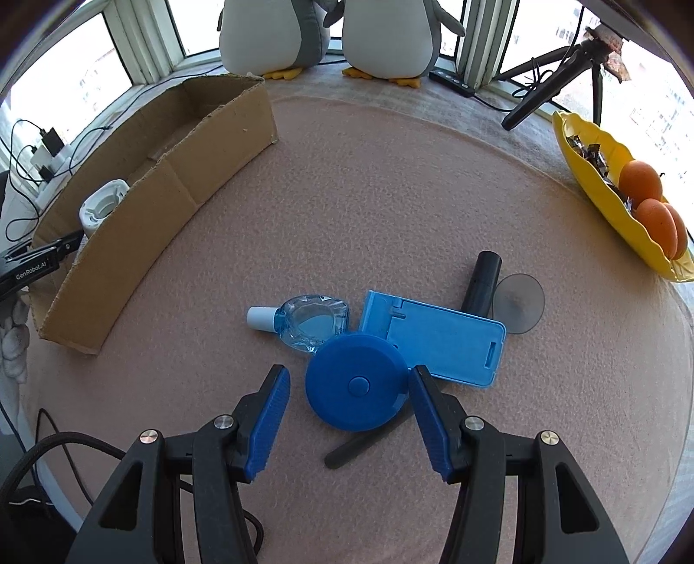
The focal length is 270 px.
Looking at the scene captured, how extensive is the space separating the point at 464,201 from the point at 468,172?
1.49 inches

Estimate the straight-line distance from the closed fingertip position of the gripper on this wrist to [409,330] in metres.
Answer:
0.038

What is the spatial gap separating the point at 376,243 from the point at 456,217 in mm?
63

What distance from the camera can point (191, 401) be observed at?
0.438 ft

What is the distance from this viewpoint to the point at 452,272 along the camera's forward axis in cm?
15.9

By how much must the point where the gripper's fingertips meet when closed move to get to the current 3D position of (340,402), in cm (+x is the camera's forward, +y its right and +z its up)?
(-1.0, -0.5, -1.0)

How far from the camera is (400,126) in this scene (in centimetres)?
21.2

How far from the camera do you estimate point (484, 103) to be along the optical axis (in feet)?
0.796

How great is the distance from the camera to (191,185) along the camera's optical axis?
0.515ft

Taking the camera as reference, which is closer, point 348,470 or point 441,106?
point 348,470

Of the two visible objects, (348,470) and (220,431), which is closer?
(220,431)

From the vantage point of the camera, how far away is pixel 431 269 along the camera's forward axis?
15.9cm

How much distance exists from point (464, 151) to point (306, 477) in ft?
0.905

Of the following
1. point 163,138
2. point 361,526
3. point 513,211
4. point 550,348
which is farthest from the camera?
point 163,138

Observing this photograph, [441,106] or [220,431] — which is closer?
[220,431]

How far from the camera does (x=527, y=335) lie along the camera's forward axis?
14.3cm

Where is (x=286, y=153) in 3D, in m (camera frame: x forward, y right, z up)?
(0.200, -0.052, 0.127)

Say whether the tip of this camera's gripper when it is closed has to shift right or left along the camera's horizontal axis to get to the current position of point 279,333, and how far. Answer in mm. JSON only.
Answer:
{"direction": "left", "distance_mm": 37}

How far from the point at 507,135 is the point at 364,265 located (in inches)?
9.56

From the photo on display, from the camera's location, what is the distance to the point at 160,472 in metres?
0.050

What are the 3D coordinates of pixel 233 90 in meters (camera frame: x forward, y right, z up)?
(0.175, -0.108, 0.197)

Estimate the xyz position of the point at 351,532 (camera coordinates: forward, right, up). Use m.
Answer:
(0.107, 0.002, -0.127)

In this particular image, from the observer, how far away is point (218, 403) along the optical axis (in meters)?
0.134

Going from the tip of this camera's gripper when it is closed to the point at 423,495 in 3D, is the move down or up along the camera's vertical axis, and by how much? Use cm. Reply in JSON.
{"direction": "down", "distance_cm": 6.9}

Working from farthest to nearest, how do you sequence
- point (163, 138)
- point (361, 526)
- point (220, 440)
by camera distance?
1. point (163, 138)
2. point (361, 526)
3. point (220, 440)

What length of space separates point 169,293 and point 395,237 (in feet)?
0.523

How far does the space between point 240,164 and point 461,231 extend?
0.180 metres
